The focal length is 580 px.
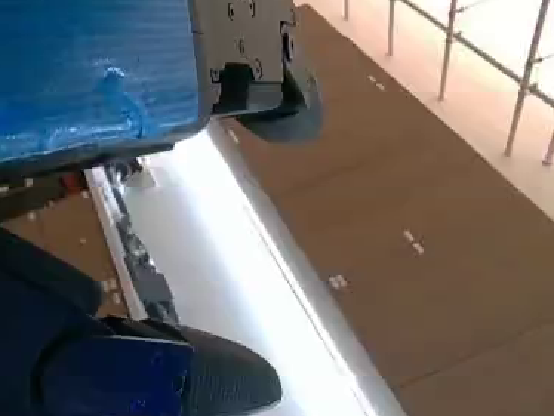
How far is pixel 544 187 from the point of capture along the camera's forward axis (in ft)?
9.44

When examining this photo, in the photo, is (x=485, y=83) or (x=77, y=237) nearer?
(x=77, y=237)

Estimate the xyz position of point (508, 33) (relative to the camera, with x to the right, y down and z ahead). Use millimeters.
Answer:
(1236, -938, 3334)

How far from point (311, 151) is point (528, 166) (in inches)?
42.00

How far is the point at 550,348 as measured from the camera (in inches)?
78.74

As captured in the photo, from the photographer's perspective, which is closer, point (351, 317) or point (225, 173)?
point (351, 317)

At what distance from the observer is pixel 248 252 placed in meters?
2.73

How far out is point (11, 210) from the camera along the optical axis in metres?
2.67

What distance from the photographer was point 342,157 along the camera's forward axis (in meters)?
2.73

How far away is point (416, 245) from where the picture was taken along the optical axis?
235.4 centimetres

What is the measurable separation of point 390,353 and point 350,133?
1.15 m

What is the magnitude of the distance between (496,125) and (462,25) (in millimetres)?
736

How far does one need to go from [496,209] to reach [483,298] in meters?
0.44

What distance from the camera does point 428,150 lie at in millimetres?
2705

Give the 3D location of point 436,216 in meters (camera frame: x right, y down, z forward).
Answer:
(0.635, 0.039, 2.440)

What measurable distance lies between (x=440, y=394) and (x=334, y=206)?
2.990ft

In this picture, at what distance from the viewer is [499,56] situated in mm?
3380

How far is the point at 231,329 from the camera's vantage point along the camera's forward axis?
245.3cm

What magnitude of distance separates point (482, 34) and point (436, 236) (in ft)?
5.37

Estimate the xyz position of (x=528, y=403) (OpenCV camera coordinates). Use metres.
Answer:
(0.781, 0.615, 1.882)

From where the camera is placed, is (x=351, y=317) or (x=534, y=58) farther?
(x=534, y=58)
